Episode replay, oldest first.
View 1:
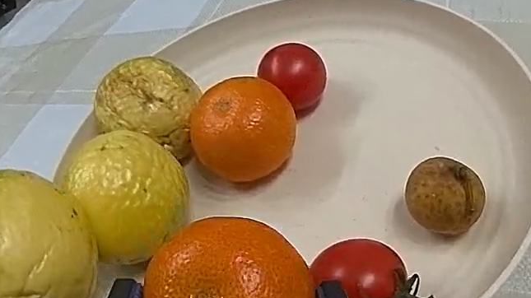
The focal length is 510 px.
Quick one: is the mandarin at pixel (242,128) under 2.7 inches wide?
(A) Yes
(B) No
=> (A)
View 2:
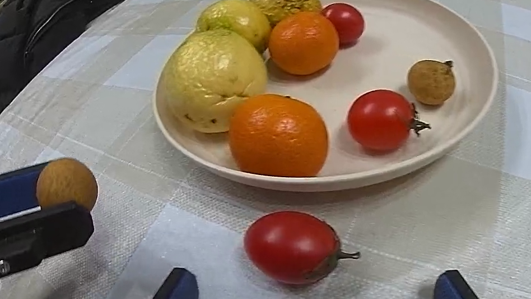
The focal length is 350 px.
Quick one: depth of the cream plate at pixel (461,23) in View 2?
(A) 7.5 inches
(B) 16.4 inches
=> (A)
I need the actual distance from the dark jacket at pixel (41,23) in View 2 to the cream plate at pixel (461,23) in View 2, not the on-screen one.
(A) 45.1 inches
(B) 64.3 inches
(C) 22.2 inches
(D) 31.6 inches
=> (D)
